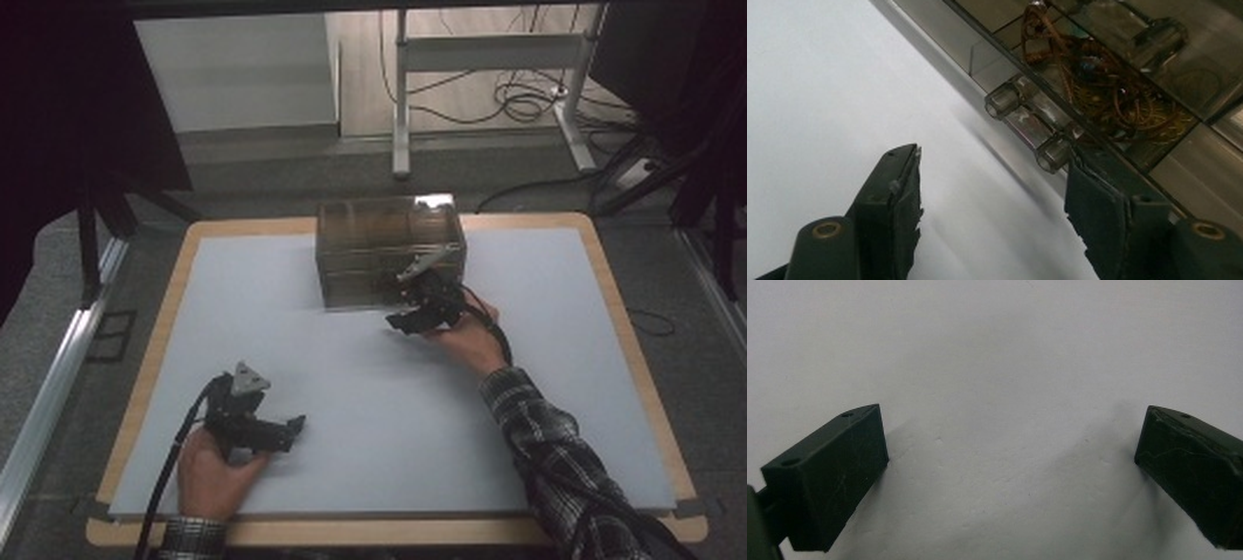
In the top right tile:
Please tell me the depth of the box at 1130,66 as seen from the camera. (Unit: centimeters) 9.3 cm
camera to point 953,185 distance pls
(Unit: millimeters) 122 mm
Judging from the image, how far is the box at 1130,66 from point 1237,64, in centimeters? 2.3 cm
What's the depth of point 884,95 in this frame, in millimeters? 137 mm
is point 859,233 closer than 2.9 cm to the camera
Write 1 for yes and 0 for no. 0
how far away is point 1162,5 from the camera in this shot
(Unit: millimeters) 86 mm
